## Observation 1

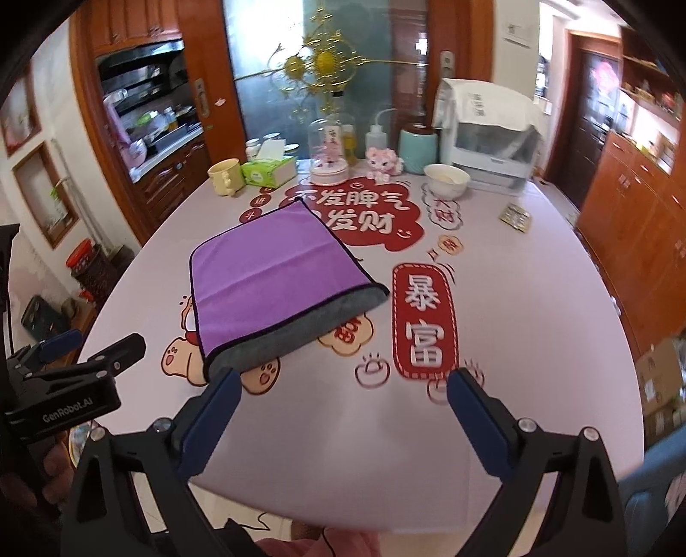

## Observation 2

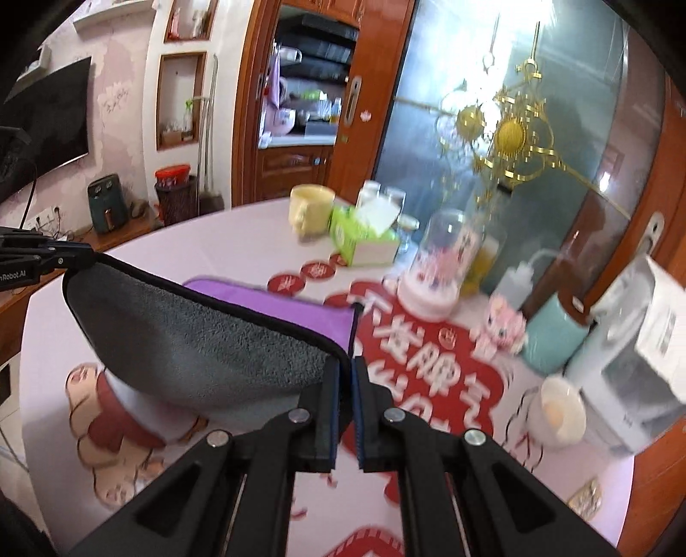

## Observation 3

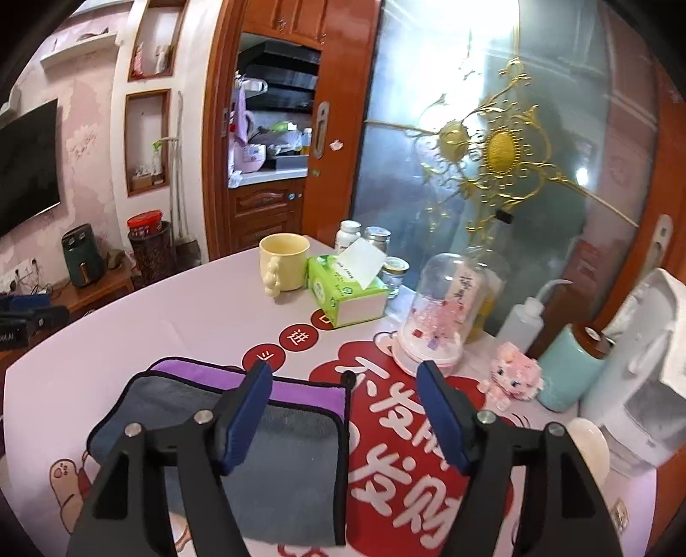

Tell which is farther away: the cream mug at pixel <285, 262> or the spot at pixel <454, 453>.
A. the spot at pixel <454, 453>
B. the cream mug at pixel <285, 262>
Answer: B. the cream mug at pixel <285, 262>
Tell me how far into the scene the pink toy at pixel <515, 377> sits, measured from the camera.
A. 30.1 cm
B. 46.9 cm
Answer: A. 30.1 cm
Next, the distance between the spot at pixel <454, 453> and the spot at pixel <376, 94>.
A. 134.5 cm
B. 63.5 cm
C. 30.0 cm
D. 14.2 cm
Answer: B. 63.5 cm
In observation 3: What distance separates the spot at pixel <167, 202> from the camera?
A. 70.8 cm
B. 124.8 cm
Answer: B. 124.8 cm
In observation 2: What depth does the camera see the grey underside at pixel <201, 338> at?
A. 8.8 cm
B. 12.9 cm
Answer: B. 12.9 cm
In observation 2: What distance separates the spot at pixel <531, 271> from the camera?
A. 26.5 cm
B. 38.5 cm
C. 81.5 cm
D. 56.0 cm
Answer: B. 38.5 cm
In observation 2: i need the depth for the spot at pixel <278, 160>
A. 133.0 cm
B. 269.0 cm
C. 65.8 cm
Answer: A. 133.0 cm
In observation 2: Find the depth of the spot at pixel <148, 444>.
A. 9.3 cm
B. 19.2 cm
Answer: B. 19.2 cm
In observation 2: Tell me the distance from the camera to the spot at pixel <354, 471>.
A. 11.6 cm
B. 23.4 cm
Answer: B. 23.4 cm
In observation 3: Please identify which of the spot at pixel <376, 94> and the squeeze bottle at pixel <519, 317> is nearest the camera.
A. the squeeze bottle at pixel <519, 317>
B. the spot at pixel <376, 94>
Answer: A. the squeeze bottle at pixel <519, 317>
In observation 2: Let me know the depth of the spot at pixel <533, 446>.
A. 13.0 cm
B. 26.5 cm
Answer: B. 26.5 cm
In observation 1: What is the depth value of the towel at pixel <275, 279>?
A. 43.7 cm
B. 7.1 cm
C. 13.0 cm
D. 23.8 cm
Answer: A. 43.7 cm
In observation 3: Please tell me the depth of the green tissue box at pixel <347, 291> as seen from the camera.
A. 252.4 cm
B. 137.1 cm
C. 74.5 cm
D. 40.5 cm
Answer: D. 40.5 cm
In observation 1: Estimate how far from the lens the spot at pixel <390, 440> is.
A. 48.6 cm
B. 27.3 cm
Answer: B. 27.3 cm
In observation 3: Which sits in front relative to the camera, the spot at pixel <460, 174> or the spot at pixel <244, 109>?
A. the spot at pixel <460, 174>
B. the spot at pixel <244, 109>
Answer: A. the spot at pixel <460, 174>
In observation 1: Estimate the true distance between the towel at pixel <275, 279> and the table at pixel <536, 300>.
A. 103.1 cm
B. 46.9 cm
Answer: B. 46.9 cm
